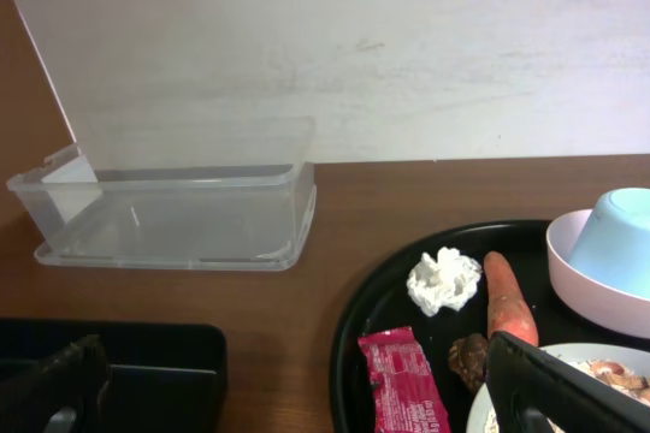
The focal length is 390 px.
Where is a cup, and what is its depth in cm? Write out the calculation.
Position in the image: (628, 247)
Opposite edges: (623, 290), (644, 188)
Apparent span = sqrt((644 - 623)**2 + (290 - 188)**2) = 104 px
Actual span ~ 7.7 cm
Depth = focal length * actual span / apparent span = 390 * 7.7 / 104 = 28.9 cm
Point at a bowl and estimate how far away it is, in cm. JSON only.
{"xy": [631, 314], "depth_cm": 26.8}
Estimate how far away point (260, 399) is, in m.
0.274
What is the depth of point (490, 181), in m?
0.517
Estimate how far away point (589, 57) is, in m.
0.489
